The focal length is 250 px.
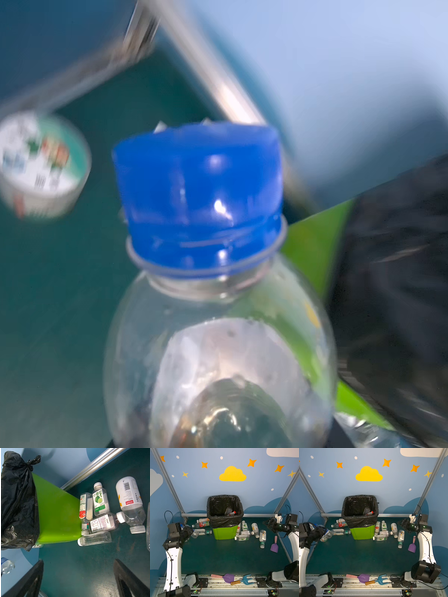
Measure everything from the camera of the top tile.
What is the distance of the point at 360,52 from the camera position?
0.369 meters

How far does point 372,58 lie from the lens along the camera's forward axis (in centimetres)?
36.7

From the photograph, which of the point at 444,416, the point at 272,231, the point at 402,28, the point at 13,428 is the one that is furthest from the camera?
the point at 402,28

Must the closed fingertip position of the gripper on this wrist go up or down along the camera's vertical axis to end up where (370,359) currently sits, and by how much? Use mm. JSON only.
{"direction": "down", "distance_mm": 56}

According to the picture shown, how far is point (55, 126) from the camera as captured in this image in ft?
0.904

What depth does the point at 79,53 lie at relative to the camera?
39.7cm

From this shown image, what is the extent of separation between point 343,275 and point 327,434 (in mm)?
239

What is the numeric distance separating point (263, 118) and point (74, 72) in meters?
0.321

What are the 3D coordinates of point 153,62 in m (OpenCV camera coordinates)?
(-0.132, -0.278, 0.494)

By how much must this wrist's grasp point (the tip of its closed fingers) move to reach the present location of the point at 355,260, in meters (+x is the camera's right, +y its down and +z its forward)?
(0.147, -0.020, 0.187)

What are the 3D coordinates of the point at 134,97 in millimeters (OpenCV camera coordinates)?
(-153, -199, 449)

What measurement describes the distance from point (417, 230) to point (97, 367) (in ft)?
1.293

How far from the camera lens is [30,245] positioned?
305mm

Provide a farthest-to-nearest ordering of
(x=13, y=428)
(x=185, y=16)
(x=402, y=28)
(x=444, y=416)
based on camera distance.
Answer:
(x=185, y=16), (x=402, y=28), (x=13, y=428), (x=444, y=416)

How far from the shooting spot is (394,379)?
0.200 metres

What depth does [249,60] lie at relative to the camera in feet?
1.471

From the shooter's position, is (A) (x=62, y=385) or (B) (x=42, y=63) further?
(B) (x=42, y=63)

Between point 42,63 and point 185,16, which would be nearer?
point 42,63

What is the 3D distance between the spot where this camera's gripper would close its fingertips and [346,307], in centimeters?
20.6

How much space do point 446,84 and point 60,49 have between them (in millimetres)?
519

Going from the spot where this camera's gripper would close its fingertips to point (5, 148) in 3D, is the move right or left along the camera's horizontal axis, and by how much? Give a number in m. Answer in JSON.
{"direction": "left", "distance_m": 0.202}

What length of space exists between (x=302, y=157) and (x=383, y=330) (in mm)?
373

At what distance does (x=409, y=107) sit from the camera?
38.1 cm

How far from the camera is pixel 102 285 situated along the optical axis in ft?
1.114

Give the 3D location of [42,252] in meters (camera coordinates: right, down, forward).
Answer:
(-0.222, 0.034, 0.310)

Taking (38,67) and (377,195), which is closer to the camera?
(377,195)

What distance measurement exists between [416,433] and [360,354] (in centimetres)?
10.0
